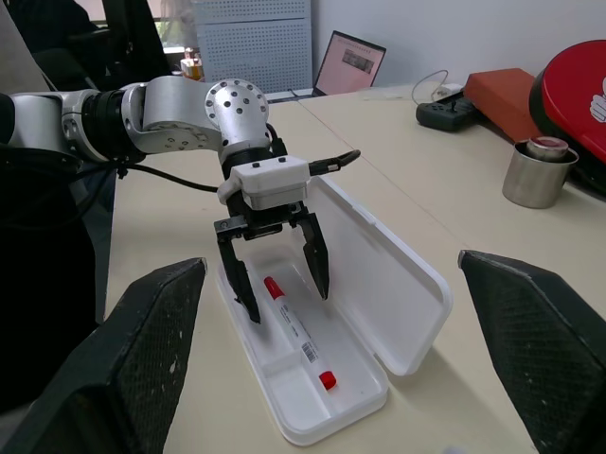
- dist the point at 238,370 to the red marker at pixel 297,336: 55 mm
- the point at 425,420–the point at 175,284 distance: 254 mm
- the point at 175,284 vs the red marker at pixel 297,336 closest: the point at 175,284
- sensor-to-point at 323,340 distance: 320 mm
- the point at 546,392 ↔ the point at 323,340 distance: 262 mm
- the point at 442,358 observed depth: 306 mm
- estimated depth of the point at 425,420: 267 mm
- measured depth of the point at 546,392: 68 mm
